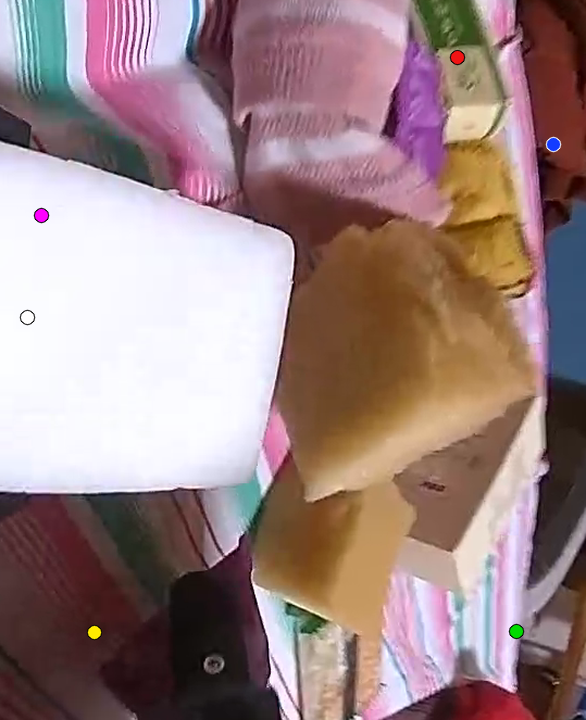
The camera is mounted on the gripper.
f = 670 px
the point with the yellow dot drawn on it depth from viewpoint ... 0.184 m
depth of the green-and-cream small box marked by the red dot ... 0.229 m
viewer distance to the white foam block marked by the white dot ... 0.099 m
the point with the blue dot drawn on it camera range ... 0.554 m
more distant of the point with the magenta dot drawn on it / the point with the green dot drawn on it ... the point with the green dot drawn on it
